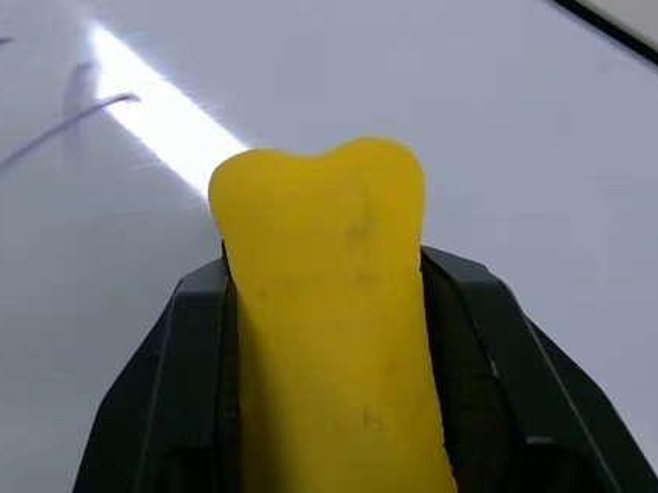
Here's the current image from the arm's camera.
The estimated distance from point (627, 102) to the small yellow block eraser at (324, 361) is 11.4 centimeters.
Point (627, 102) sits 15.3 centimeters from the camera.
Along the camera's viewing axis, the small yellow block eraser at (324, 361) is 8.1 centimeters out.
The depth of point (191, 62) is 15.6 centimeters.
The depth at point (130, 167) is 14.9 centimeters.
